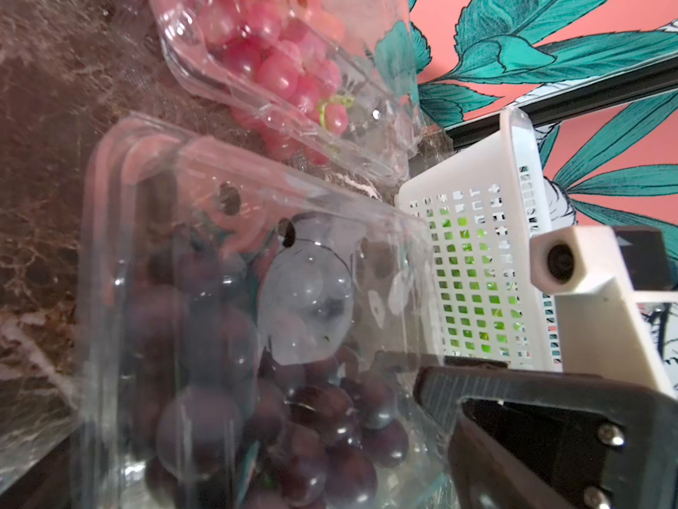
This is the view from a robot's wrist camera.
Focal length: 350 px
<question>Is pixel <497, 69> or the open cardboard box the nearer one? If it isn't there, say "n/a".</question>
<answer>n/a</answer>
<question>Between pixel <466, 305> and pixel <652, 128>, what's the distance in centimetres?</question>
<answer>About 42 cm.</answer>
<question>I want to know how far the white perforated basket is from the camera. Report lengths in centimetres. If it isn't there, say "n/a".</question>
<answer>About 31 cm.</answer>
